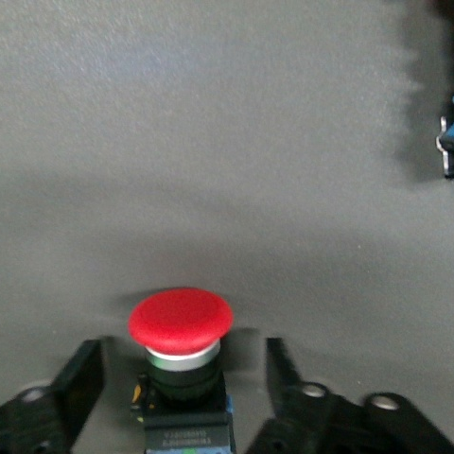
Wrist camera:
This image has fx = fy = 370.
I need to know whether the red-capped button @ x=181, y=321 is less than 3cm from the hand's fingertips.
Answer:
No
